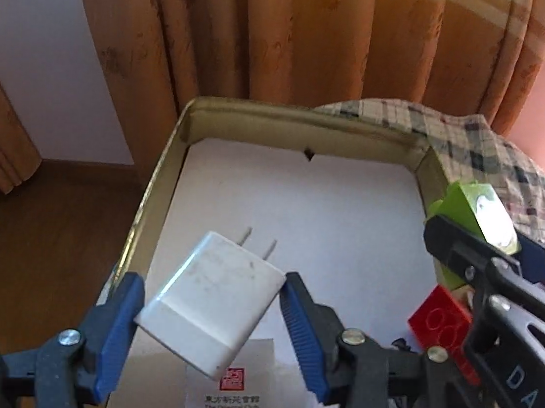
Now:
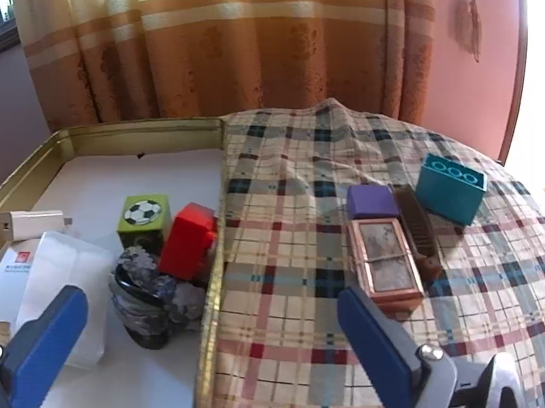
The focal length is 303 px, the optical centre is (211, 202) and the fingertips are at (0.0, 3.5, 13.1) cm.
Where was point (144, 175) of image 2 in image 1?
[325, 190]
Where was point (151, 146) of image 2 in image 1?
[324, 141]
